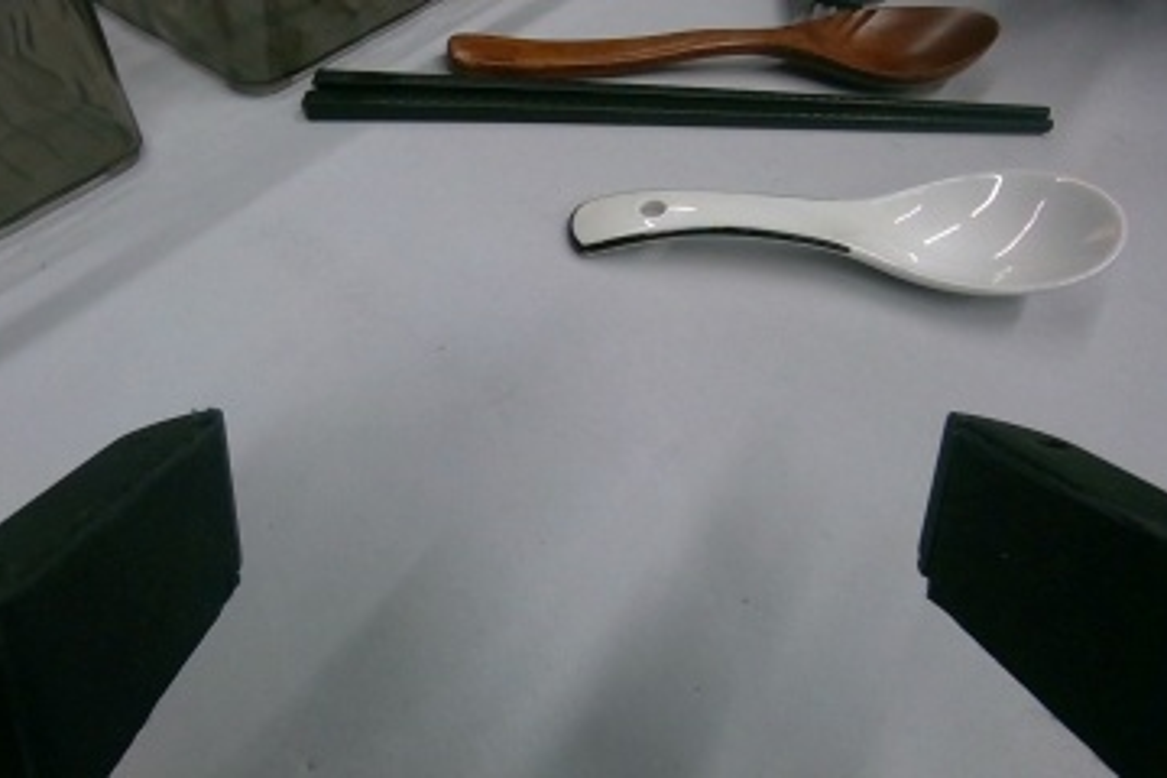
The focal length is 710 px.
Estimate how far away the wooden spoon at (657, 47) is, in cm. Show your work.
True span ≈ 17.3 cm
Edge pixels: (448, 47), (987, 47)
Span in the image = 987 - 448 = 539 px
Distance = focal length * true span / span in the image = 710 * 17.3 / 539 = 22.8 cm
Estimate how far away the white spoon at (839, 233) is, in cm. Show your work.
True span ≈ 13.4 cm
Edge pixels: (572, 233), (1123, 233)
Span in the image = 1123 - 572 = 551 px
Distance = focal length * true span / span in the image = 710 * 13.4 / 551 = 17.3 cm
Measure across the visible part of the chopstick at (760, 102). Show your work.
True span ≈ 23.7 cm
Edge pixels: (309, 93), (1045, 109)
Span in the image = sqrt((1045 - 309)^2 + (109 - 93)^2) = 736 px
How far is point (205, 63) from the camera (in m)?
0.204
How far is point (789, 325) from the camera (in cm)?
17.3
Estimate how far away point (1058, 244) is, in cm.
17.6
